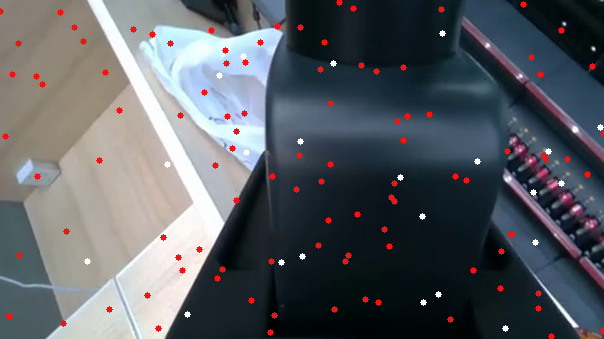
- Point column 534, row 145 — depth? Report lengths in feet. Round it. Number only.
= 7
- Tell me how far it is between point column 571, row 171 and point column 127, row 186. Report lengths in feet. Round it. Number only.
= 7
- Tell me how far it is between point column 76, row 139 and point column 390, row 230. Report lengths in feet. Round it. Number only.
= 5
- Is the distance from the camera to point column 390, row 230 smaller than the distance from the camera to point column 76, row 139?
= Yes.
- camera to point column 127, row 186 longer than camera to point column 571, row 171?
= No.
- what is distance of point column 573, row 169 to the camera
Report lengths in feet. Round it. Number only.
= 7
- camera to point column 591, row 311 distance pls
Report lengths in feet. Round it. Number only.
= 7
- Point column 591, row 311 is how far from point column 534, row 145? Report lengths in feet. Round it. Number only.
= 3
